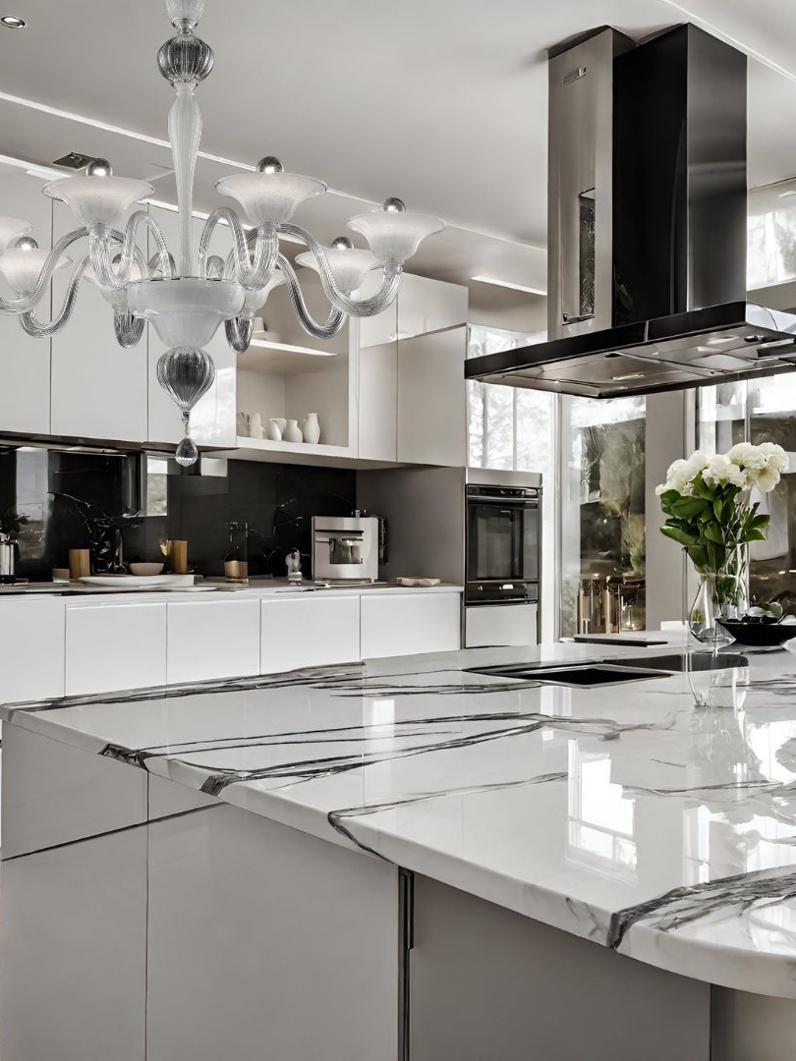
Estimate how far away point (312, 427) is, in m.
4.859
